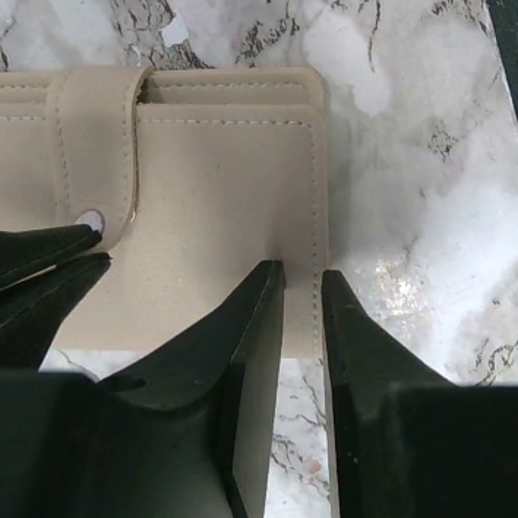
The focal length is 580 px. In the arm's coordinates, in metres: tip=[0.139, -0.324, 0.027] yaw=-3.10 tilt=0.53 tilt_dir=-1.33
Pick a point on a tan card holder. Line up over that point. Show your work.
Tan card holder: at (196, 166)
Where the gripper would land: (299, 282)
Gap right in the picture ≈ -0.024 m
Gap up in the picture ≈ 0.032 m
Picture right, in the arm's axes = (cos(yaw), sin(yaw)) = (cos(-3.10), sin(-3.10)) = (-0.999, -0.042)
Picture up, in the arm's axes = (-sin(yaw), cos(yaw)) = (0.042, -0.999)
Move = gap right · picture right + gap up · picture up = -0.024 · (-0.999, -0.042) + 0.032 · (0.042, -0.999) = (0.025, -0.031) m
Target = tip + move = (0.139, -0.324) + (0.025, -0.031) = (0.164, -0.355) m
Length of the move = √(0.025² + (-0.031)²) = 0.040 m
Already lined up (within 0.02 m)? 0.040 ≥ 0.02, so no
